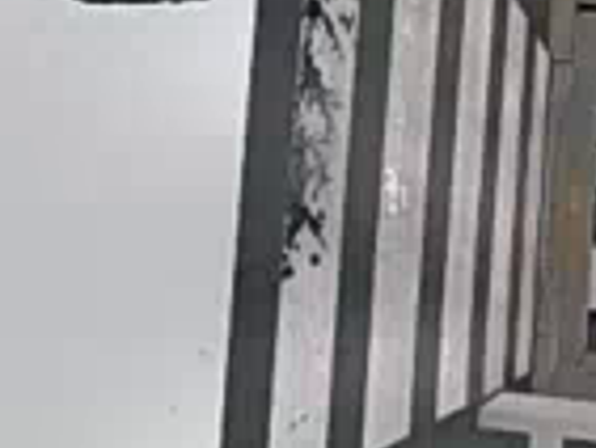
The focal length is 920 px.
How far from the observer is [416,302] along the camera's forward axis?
3651 mm

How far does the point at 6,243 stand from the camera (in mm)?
474

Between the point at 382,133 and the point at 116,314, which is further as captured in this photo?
the point at 382,133

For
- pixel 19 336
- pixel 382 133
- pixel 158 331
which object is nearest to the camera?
pixel 19 336

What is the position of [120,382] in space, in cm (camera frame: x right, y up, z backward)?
(-9.5, -9.0, -55.9)

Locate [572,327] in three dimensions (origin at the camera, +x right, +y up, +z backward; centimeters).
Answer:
(221.9, -84.8, -722.0)

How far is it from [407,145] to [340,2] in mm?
818

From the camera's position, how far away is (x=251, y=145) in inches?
92.41

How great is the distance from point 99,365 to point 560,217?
672.2 cm

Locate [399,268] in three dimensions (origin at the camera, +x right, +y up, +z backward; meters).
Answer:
(0.383, -0.165, -3.439)

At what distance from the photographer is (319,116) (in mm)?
2713

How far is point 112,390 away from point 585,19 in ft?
21.29

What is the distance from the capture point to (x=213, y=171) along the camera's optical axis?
0.64 m

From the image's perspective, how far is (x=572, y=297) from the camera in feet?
23.47

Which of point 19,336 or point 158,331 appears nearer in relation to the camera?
point 19,336

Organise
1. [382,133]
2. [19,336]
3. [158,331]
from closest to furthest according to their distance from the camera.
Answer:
[19,336] → [158,331] → [382,133]

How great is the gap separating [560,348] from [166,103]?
6.74m

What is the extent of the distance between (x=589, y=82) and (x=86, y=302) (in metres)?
7.40

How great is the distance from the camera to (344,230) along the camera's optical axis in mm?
2918

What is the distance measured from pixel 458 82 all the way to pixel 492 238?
1.16 meters

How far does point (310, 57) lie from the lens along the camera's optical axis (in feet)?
8.63

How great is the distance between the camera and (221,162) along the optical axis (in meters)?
0.65
